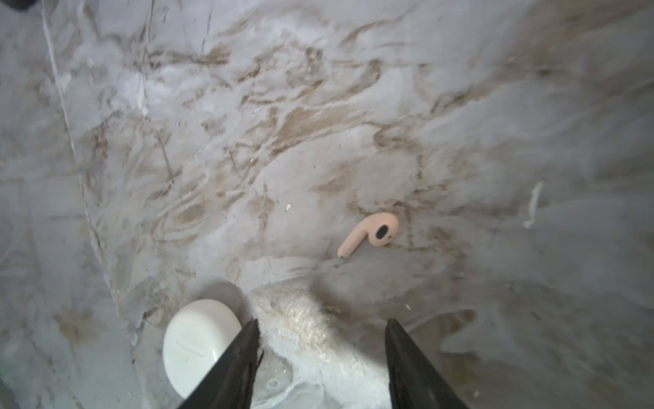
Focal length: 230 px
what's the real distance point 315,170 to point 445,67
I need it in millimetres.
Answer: approx 76 millimetres
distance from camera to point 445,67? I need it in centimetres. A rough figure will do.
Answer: Depth: 11 centimetres.
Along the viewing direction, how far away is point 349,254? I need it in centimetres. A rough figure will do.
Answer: Maybe 12 centimetres.
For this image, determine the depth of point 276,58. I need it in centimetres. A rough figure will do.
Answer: 14 centimetres, roughly.
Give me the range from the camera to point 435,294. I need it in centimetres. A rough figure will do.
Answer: Close to 10 centimetres.
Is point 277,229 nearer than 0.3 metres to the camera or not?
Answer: yes
